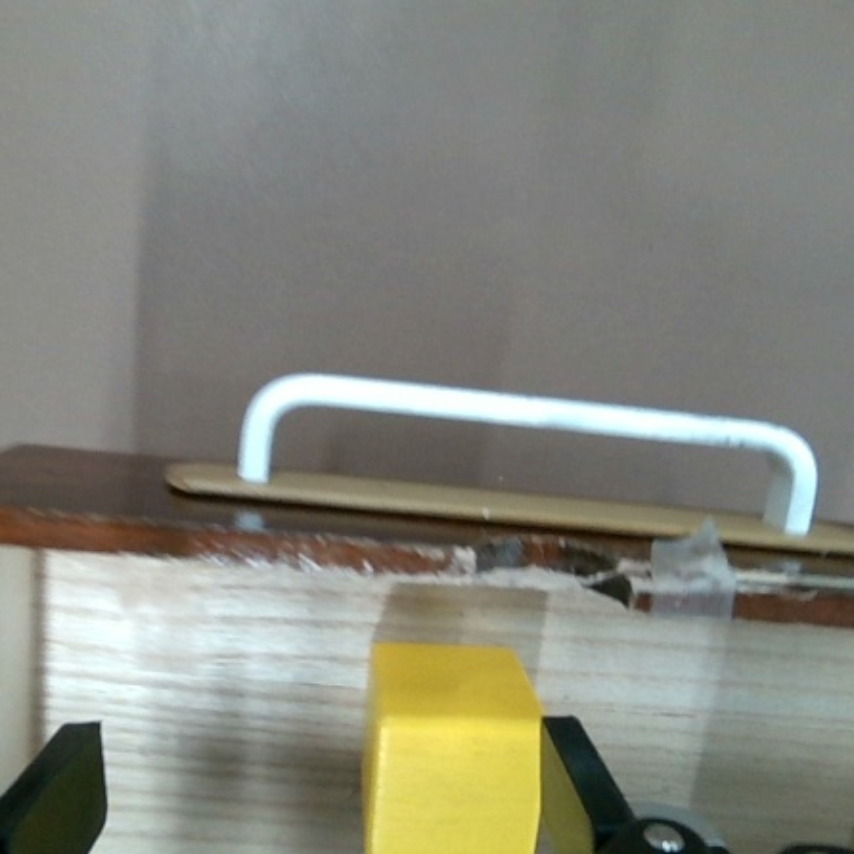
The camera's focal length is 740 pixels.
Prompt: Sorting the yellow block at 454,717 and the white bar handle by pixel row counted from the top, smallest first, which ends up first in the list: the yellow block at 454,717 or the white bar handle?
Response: The white bar handle.

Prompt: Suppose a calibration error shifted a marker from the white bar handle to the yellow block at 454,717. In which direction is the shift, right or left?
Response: Right.

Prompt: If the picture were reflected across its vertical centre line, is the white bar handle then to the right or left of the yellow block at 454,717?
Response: Right.

